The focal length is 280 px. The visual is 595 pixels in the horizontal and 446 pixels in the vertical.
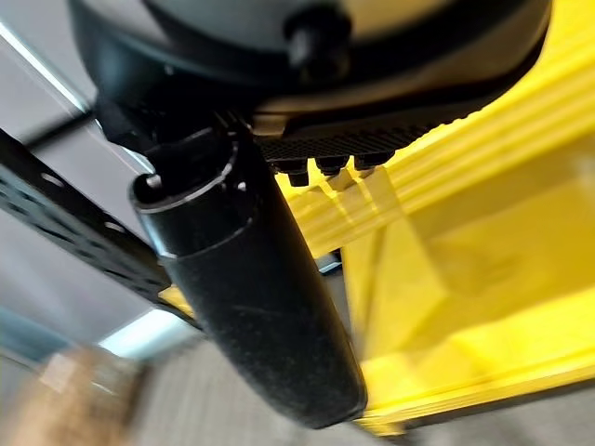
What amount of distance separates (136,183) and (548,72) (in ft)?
0.758

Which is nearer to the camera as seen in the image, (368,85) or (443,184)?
(368,85)

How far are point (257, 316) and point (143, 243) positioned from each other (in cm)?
26.7

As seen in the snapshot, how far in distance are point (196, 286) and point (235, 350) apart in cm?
2.2

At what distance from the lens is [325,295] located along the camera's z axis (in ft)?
0.257

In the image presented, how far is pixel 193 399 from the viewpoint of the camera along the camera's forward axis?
0.956 meters

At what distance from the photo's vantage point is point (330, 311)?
0.262 feet

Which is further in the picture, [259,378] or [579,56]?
[579,56]

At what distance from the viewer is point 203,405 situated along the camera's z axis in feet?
3.011

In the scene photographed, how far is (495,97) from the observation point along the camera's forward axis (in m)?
0.065

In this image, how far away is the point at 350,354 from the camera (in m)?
0.089

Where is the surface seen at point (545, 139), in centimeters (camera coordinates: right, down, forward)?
(16.0, -5.6, 17.9)

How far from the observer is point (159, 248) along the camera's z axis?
61mm

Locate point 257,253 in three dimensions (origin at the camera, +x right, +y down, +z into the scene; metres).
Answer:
(-0.008, 0.006, 0.063)

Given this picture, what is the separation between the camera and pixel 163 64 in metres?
0.048

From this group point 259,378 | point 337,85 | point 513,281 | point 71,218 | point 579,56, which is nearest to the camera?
point 337,85

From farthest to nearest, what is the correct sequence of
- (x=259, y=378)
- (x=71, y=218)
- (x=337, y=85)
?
1. (x=71, y=218)
2. (x=259, y=378)
3. (x=337, y=85)

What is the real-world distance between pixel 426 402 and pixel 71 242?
1.673 feet

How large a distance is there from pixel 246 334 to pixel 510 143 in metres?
0.200

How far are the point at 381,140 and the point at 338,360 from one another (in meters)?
0.065

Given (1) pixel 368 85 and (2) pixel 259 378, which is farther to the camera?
(2) pixel 259 378

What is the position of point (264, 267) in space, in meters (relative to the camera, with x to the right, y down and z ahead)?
(-0.007, 0.009, 0.064)

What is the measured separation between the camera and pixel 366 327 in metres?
0.554
